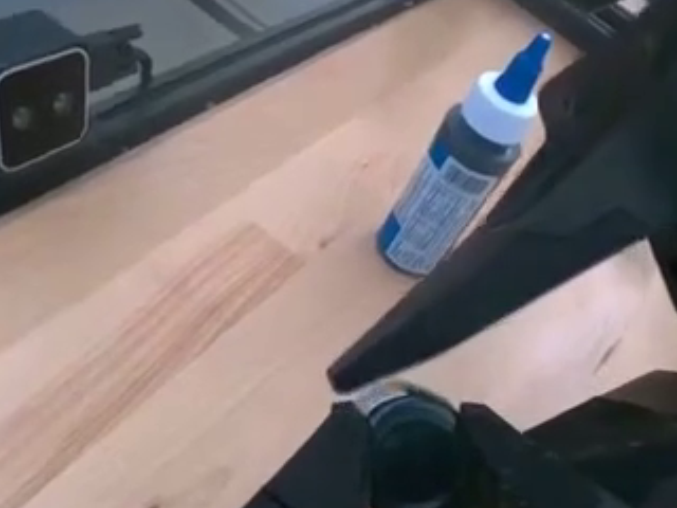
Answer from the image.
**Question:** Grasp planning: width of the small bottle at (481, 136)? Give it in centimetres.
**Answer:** 3.1 cm.

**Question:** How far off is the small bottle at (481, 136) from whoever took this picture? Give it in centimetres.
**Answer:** 26.7 cm.

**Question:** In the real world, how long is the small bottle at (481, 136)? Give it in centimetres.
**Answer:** 11.6 cm.

